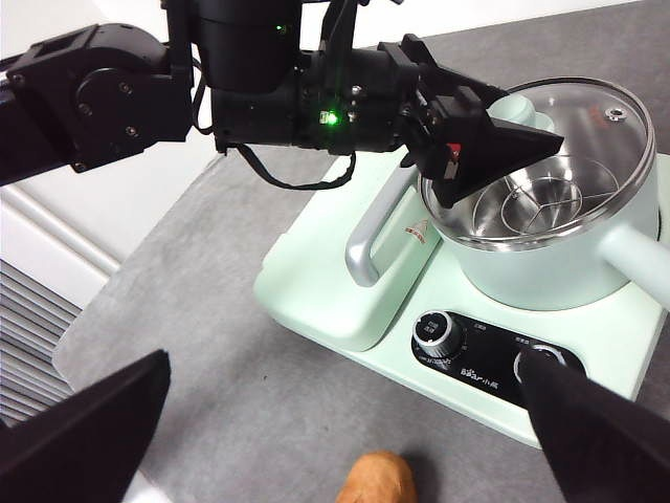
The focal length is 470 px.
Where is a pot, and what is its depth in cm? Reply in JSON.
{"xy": [559, 233], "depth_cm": 29.1}
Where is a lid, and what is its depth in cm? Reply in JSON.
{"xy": [557, 196], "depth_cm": 35.1}
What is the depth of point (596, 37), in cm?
59.9
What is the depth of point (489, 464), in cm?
36.2
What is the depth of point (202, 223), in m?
0.818
